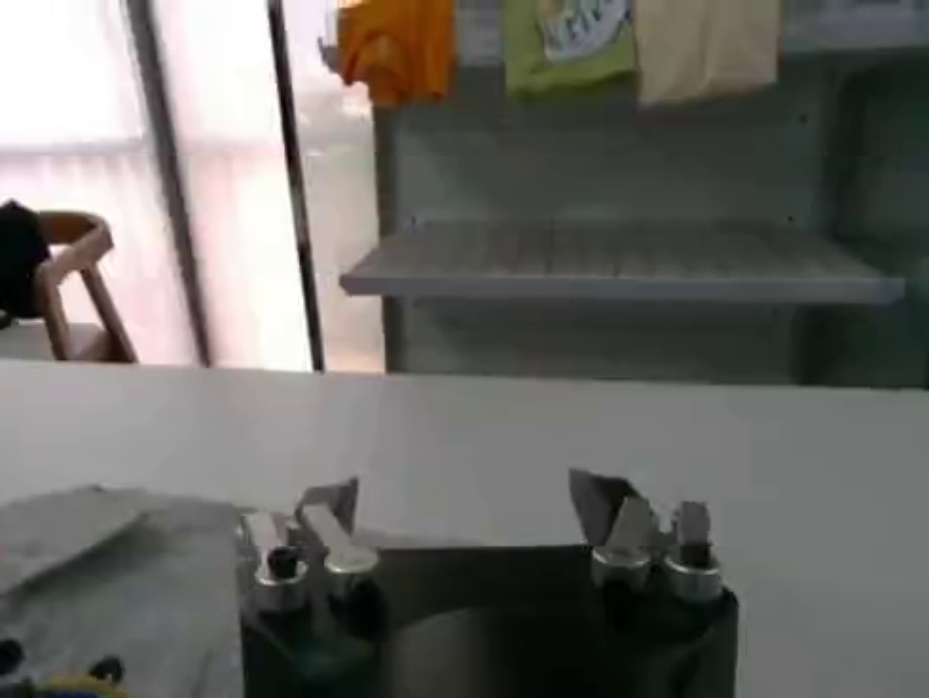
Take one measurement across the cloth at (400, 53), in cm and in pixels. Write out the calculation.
Physical span ≈ 17.9 cm
Edge pixels: (340, 53), (454, 53)
Span in pixels = 454 - 340 = 114 px
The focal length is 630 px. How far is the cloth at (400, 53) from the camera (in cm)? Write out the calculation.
Distance from the camera = focal length · physical span / span in pixels = 630 · 17.9 / 114 = 98.9 cm
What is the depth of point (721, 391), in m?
0.506
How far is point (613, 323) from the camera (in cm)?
141.2
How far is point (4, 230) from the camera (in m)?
1.652
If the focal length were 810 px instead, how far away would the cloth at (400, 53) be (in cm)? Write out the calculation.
Distance from the camera = focal length · physical span / span in pixels = 810 · 17.9 / 114 = 127.2 cm
